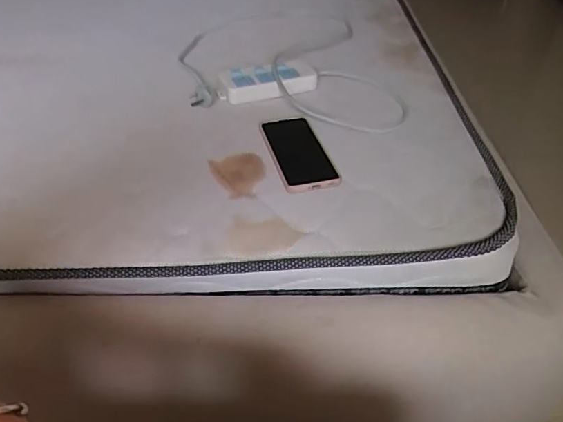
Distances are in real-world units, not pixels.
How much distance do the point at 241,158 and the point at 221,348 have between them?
270 millimetres

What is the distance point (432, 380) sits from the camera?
1.913 ft

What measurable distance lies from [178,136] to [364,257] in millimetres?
370

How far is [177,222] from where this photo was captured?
60.1 cm

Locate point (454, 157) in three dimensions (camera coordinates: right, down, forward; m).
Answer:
(0.249, -0.076, 0.694)

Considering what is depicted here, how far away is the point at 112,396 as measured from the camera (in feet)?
1.870

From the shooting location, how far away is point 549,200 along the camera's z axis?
1.768 metres

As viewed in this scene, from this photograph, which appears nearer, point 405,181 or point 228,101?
point 405,181

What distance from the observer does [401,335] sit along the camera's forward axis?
22.43 inches

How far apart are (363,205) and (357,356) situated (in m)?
0.192

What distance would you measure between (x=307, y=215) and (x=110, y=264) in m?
0.245

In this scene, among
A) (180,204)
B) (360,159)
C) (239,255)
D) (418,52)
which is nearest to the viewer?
(239,255)

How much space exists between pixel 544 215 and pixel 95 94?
155.5cm

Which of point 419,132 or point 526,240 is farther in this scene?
point 419,132

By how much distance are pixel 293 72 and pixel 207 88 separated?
16.4cm

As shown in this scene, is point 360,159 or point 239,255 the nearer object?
point 239,255

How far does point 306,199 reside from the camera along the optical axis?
644 millimetres

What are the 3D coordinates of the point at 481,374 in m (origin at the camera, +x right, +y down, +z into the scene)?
(0.241, 0.197, 0.579)

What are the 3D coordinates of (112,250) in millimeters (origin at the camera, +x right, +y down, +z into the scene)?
(-200, 46, 569)

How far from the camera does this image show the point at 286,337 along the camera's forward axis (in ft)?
1.862

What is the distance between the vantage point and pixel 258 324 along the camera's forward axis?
1.851 ft

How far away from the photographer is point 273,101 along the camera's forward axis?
854mm

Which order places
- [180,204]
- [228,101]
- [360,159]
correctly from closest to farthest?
[180,204] < [360,159] < [228,101]
